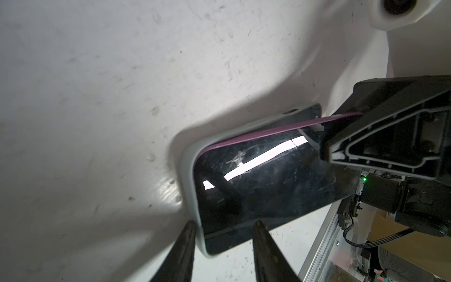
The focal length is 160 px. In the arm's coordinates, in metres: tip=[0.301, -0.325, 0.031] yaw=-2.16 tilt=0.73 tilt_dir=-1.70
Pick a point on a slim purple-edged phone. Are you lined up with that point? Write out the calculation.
Slim purple-edged phone: pixel (268, 182)
Going straight down, the gripper lands at: (217, 223)
Error right in the image ≈ 0.040 m
Error up in the image ≈ 0.016 m
Image right, in the arm's axes = (cos(yaw), sin(yaw)) = (cos(-2.16), sin(-2.16)) = (-0.556, -0.831)
Image up, in the arm's axes = (-sin(yaw), cos(yaw)) = (0.831, -0.556)
Move = error right · image right + error up · image up = 0.040 · (-0.556, -0.831) + 0.016 · (0.831, -0.556) = (-0.009, -0.042) m
Goal = tip + move = (0.301, -0.325) + (-0.009, -0.042) = (0.292, -0.367) m
Length of the move = √((-0.009)² + (-0.042)²) = 0.043 m
Lined up (within 0.02 m)? 0.043 ≥ 0.02, so no
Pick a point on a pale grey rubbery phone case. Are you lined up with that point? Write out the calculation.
Pale grey rubbery phone case: pixel (189, 175)
Going straight down, the gripper lands at: (217, 223)
Error right in the image ≈ -0.017 m
Error up in the image ≈ 0.032 m
Image right, in the arm's axes = (cos(yaw), sin(yaw)) = (cos(-2.16), sin(-2.16)) = (-0.556, -0.831)
Image up, in the arm's axes = (-sin(yaw), cos(yaw)) = (0.831, -0.556)
Move = error right · image right + error up · image up = -0.017 · (-0.556, -0.831) + 0.032 · (0.831, -0.556) = (0.036, -0.004) m
Goal = tip + move = (0.301, -0.325) + (0.036, -0.004) = (0.337, -0.329) m
Length of the move = √(0.036² + (-0.004)²) = 0.036 m
Lined up (within 0.02 m)? 0.036 ≥ 0.02, so no
